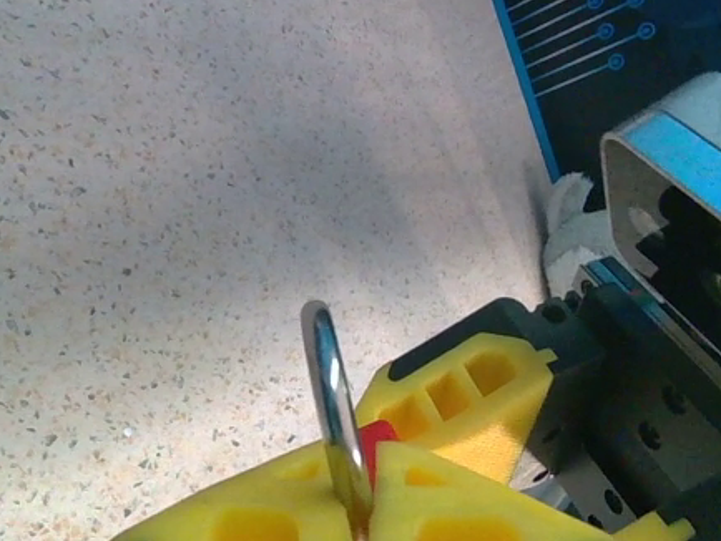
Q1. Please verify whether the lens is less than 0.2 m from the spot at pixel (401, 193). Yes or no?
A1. No.

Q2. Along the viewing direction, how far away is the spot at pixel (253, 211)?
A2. 32.6 cm.

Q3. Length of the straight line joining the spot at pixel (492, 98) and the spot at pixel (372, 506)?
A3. That's roughly 60.4 cm.

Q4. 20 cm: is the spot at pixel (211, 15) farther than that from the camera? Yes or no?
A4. Yes.

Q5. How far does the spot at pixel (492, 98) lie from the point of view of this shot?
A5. The depth is 62.9 cm.

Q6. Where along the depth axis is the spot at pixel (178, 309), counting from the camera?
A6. It's roughly 27.6 cm from the lens.

